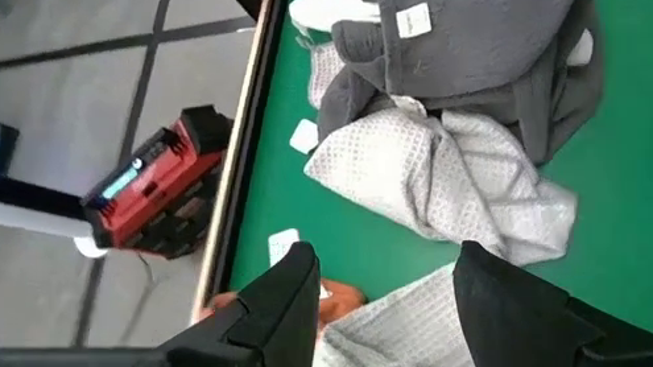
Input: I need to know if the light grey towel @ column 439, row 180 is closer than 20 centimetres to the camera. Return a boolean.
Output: False
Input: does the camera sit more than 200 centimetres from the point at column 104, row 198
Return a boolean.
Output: False
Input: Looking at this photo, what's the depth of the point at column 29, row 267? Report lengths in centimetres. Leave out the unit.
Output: 202.1
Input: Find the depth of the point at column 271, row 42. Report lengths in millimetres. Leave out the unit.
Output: 560
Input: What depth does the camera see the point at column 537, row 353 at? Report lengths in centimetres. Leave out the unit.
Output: 6.5
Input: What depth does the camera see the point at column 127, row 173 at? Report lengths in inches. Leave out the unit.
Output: 50.7
